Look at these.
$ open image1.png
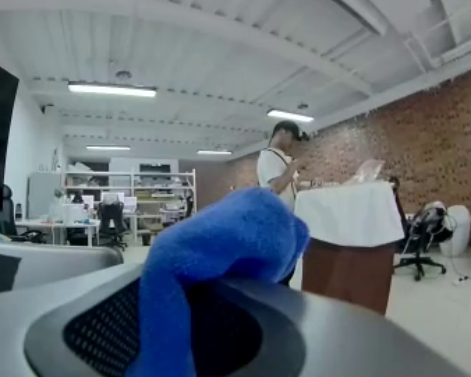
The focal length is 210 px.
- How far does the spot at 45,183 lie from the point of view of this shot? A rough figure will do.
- 2.3 meters.
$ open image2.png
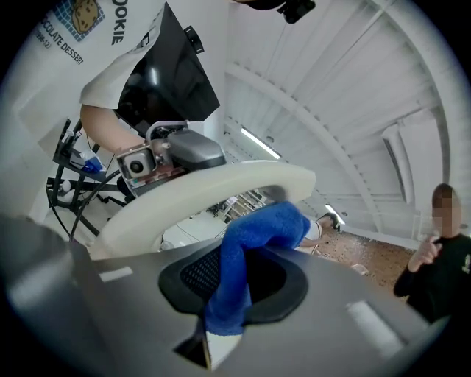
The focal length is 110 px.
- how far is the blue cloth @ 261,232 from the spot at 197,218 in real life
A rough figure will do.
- 3.1 meters.
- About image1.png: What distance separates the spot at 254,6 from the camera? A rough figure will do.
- 1.8 meters.
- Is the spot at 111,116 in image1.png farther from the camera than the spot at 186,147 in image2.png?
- Yes.
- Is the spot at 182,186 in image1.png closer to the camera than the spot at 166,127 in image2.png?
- No.
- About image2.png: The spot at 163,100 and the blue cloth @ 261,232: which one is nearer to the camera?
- The blue cloth @ 261,232.
